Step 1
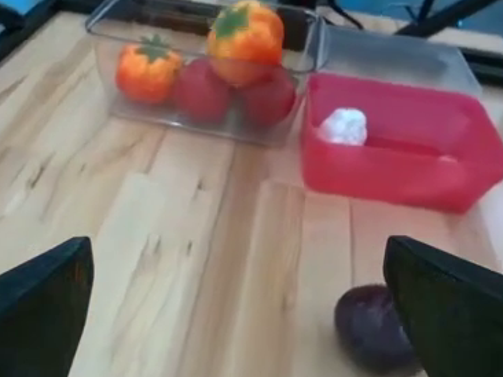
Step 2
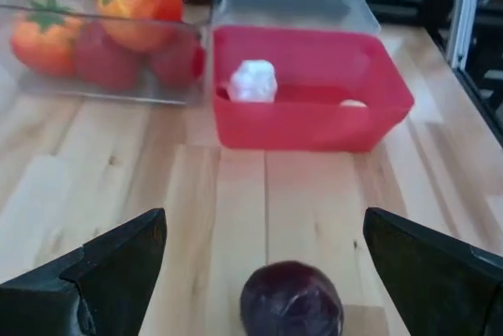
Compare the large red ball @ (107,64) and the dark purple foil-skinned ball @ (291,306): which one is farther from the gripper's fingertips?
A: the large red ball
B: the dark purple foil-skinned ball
A

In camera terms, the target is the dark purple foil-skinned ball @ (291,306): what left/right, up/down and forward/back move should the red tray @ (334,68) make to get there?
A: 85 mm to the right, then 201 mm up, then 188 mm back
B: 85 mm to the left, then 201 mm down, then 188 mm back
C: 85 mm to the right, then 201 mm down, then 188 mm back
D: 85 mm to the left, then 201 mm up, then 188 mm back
B

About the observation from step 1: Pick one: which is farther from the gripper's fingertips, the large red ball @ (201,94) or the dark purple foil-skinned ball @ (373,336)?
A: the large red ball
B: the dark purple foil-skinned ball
A

